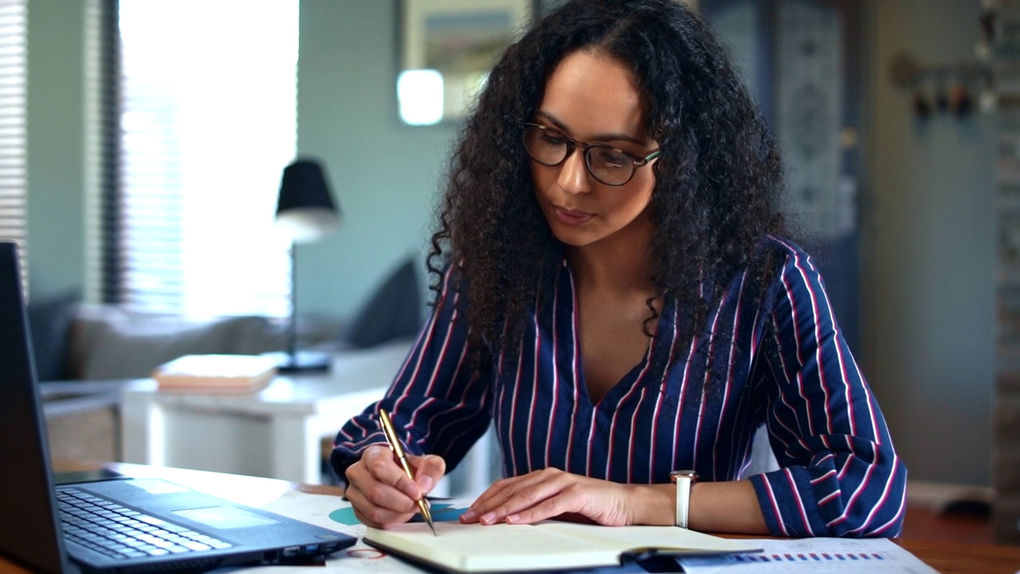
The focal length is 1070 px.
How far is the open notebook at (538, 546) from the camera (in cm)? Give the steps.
Edge pixels: (386, 551), (748, 543)
Real span ≈ 31.6 cm
Span in pixels = √((748 - 386)² + (551 - 543)²) = 362 px
Depth = focal length · real span / span in pixels = 1070 · 31.6 / 362 = 93.4 cm
